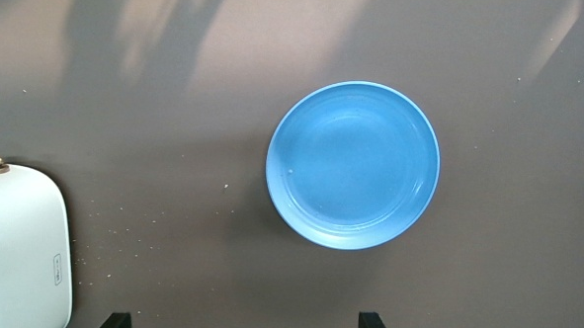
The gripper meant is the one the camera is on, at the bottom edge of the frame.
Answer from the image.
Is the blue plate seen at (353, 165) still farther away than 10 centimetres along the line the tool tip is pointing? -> Yes
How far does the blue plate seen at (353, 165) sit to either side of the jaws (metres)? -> 0.108 metres to the right, more or less.
